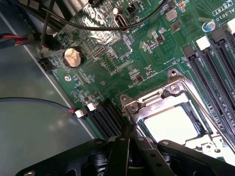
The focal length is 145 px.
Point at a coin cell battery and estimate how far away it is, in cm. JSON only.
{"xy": [72, 56], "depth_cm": 15.2}
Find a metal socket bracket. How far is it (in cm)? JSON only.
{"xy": [173, 89], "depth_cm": 13.3}
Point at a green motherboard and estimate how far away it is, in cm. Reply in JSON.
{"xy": [121, 47], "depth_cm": 13.9}
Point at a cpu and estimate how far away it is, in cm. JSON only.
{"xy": [169, 126], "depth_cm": 14.6}
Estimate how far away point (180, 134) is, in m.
0.146
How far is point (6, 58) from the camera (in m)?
0.140
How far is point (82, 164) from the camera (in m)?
0.091
